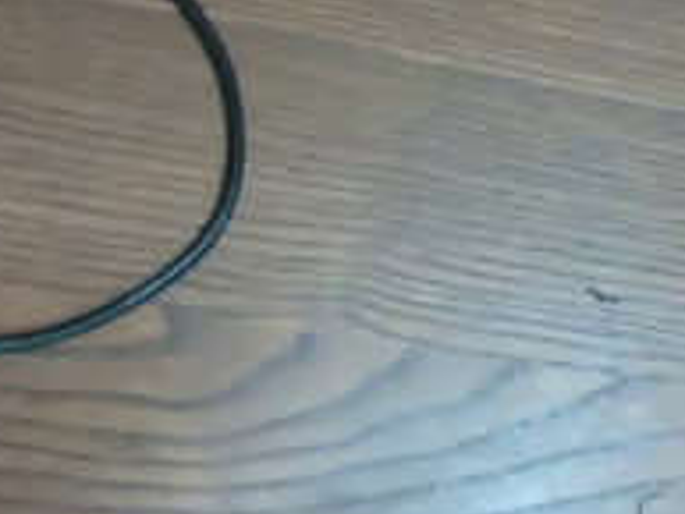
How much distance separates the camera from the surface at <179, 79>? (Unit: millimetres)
about 354 mm

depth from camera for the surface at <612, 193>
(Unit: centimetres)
about 35.8 cm

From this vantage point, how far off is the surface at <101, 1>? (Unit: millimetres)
about 358 mm

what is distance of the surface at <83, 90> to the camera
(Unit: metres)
about 0.350 m

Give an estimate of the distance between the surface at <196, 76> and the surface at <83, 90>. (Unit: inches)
about 1.2 in

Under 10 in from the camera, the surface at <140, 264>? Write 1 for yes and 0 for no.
0

